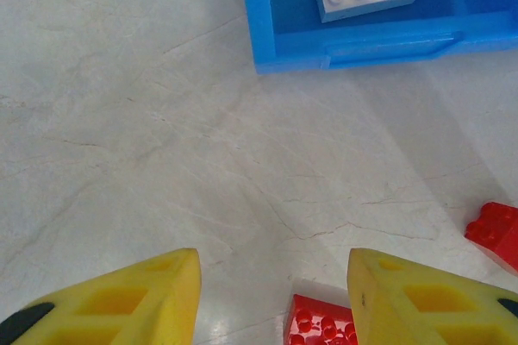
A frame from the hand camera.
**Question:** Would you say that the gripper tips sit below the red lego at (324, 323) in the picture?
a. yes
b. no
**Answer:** b

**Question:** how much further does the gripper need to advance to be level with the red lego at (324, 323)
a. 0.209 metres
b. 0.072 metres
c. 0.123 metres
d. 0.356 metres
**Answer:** b

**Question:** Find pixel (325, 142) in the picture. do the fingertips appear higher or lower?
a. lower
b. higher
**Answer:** a

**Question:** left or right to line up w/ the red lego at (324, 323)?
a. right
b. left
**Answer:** a

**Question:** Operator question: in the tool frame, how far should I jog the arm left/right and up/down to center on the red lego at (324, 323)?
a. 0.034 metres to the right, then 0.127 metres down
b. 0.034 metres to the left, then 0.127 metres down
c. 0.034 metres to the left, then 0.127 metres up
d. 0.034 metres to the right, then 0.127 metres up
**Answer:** a

